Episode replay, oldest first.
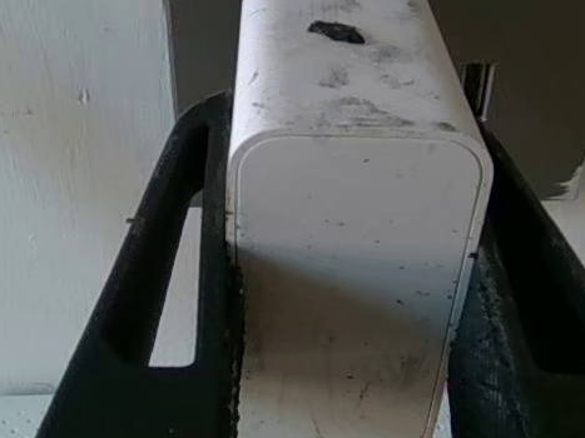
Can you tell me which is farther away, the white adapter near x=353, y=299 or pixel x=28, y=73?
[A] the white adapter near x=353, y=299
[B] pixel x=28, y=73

B

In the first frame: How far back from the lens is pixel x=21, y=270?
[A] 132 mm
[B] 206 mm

B

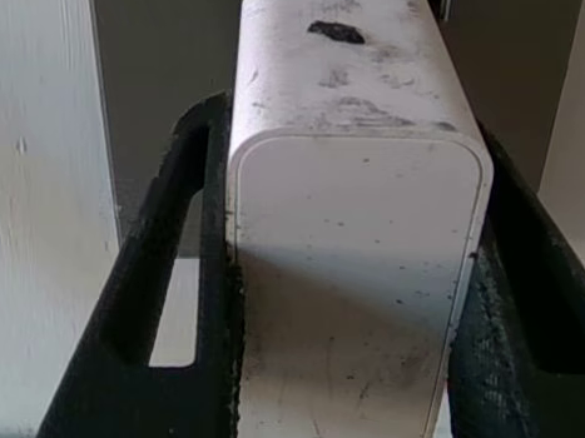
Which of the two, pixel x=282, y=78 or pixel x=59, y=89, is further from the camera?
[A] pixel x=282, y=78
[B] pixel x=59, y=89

B

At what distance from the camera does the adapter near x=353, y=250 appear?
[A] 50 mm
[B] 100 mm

B

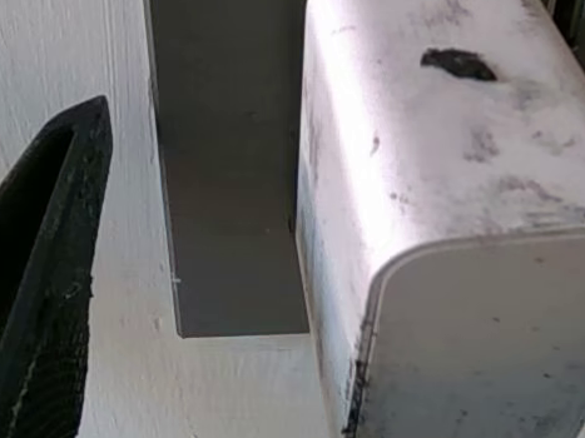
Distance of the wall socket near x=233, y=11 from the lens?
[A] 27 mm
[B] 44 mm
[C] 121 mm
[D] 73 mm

C

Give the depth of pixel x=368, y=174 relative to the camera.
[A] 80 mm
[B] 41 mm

A

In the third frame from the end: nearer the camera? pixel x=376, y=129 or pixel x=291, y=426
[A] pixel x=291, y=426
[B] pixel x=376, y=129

B

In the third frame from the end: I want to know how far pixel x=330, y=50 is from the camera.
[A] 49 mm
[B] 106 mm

B

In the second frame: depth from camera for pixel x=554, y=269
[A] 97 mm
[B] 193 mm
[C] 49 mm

A

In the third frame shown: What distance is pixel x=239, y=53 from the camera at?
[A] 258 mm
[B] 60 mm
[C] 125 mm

C

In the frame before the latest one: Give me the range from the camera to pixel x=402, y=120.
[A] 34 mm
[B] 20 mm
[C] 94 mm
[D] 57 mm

C

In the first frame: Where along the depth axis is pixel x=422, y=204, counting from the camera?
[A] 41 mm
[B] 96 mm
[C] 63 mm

B

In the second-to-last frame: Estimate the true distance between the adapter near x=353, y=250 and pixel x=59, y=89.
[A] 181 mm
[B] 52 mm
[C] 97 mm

C

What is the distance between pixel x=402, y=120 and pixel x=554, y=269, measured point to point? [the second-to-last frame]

25 mm.

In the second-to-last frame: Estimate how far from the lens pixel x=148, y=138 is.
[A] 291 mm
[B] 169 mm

B

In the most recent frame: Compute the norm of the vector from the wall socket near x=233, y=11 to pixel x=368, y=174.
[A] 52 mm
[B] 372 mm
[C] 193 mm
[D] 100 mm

A

